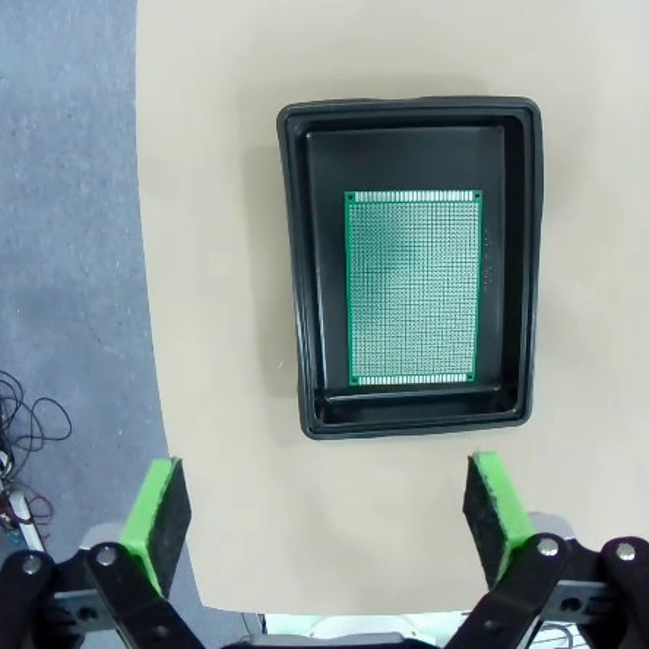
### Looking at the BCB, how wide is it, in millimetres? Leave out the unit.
80

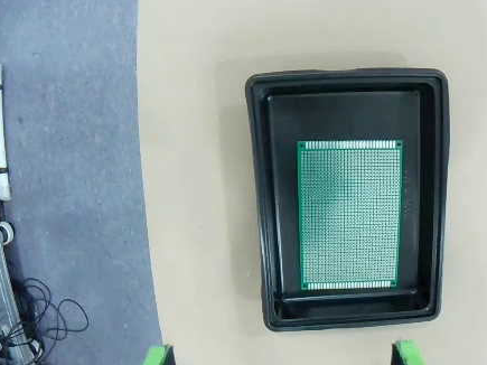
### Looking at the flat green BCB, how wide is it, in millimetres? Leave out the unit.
81

